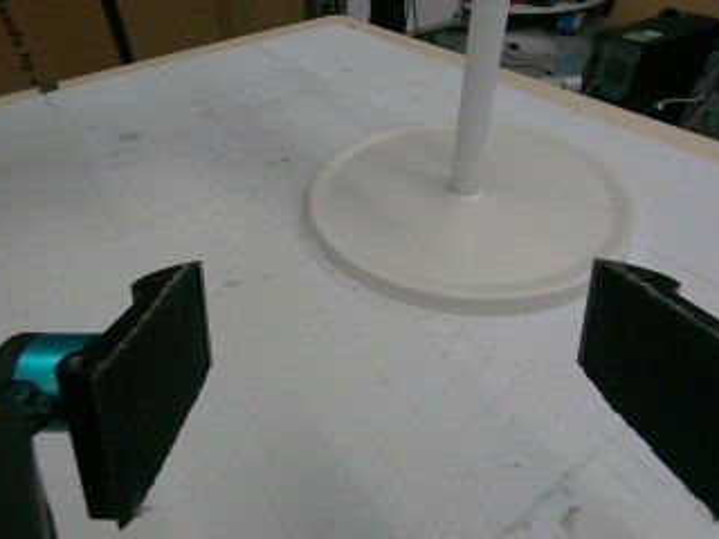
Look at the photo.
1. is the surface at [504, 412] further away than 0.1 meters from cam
Yes
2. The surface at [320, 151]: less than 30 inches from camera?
Yes
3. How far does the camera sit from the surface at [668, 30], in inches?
54.8 inches
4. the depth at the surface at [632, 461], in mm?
188 millimeters
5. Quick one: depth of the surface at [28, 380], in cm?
7.2 centimeters
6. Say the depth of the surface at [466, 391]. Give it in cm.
21.7 centimeters
